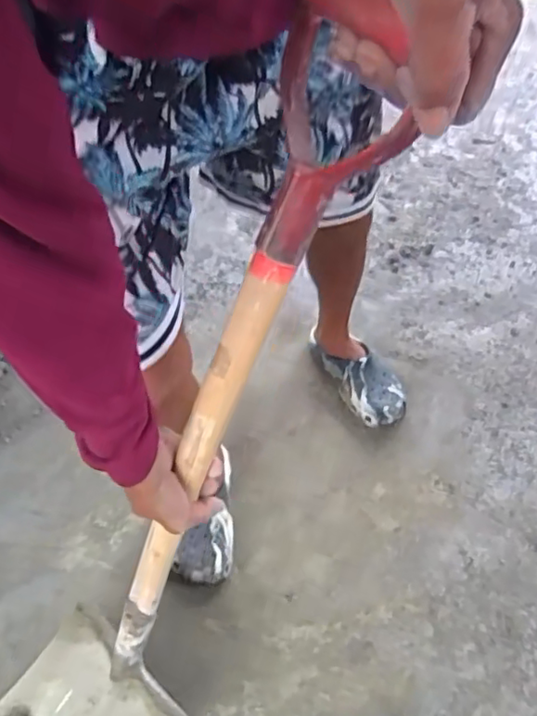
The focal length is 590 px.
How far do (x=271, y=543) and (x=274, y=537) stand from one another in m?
0.012

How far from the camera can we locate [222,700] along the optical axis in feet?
2.684

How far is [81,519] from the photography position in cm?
99.6

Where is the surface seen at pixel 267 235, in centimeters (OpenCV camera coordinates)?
(-0.3, -8.1, 42.7)

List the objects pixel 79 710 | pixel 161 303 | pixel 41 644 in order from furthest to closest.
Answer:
pixel 41 644 → pixel 79 710 → pixel 161 303

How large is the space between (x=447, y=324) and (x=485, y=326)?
3.08 inches

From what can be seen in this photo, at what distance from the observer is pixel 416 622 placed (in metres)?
0.915

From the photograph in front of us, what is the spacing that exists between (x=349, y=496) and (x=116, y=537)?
41.6cm

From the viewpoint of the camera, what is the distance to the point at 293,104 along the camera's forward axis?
1.364 ft

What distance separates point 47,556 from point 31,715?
25.1cm

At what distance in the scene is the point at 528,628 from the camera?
922mm

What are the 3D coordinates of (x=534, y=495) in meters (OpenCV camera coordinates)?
(0.476, 0.260, 1.062)

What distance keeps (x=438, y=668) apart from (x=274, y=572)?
29.4cm

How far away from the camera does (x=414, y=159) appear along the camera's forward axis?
166.6 centimetres

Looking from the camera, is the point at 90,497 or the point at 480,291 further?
the point at 480,291

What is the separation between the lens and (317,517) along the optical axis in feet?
3.277

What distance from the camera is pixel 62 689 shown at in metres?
0.776

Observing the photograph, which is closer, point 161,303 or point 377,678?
point 161,303

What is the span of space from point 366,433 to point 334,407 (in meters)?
0.083

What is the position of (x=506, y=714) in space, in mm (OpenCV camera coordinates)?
(362, 551, 849)

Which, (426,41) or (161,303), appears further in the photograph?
(161,303)

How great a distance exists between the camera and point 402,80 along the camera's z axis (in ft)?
1.189

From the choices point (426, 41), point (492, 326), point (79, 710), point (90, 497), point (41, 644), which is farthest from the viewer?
point (492, 326)
